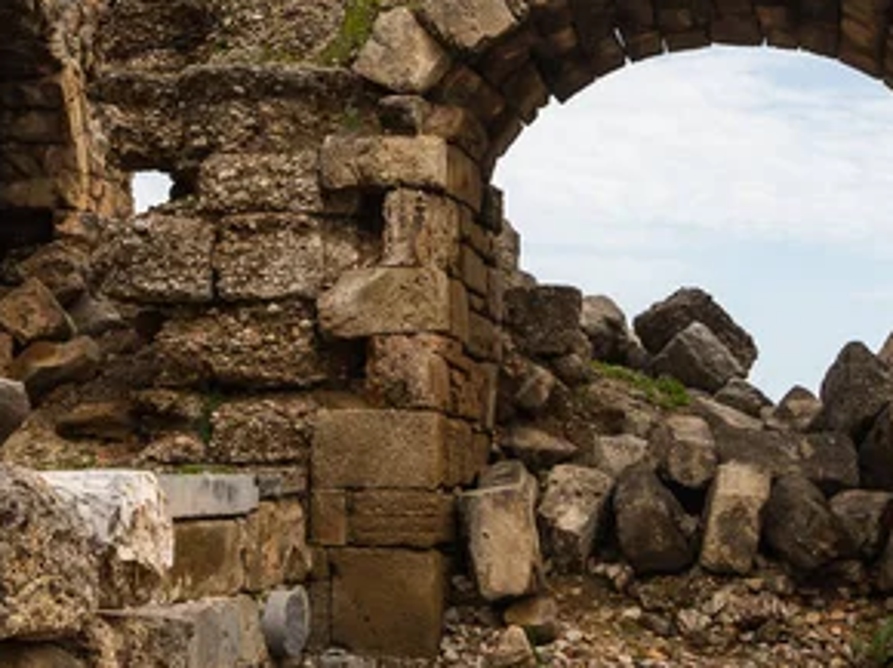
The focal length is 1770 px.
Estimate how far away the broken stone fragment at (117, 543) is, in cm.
376.2
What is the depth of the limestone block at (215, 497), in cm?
636.3
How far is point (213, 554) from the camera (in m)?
6.293
